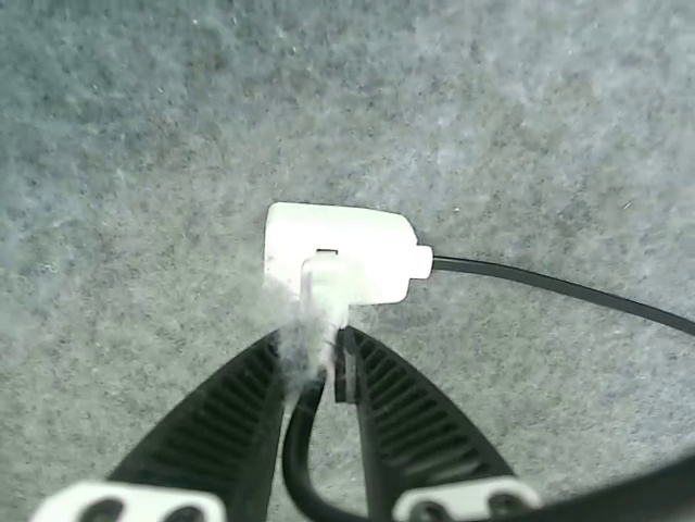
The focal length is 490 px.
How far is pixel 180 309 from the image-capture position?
187 mm

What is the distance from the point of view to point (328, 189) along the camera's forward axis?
166 millimetres

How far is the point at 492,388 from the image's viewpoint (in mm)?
202

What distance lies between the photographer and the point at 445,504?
0.075 m

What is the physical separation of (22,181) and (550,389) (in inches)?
8.34

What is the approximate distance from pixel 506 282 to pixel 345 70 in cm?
9.3

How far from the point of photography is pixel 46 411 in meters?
0.209

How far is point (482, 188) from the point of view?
0.165m

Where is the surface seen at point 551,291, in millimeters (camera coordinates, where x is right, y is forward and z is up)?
(72, 182, -11)

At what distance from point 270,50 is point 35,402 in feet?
0.575

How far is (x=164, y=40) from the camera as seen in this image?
147 mm

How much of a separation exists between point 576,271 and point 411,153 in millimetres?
75

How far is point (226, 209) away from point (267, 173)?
0.020 metres

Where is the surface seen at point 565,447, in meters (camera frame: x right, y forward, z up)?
(0.091, 0.217, -0.082)

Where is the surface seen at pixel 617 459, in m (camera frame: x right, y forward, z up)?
(0.116, 0.220, -0.089)

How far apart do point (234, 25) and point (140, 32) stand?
0.092ft

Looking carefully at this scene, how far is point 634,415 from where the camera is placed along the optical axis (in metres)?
0.209

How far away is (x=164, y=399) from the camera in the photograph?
20.6 centimetres
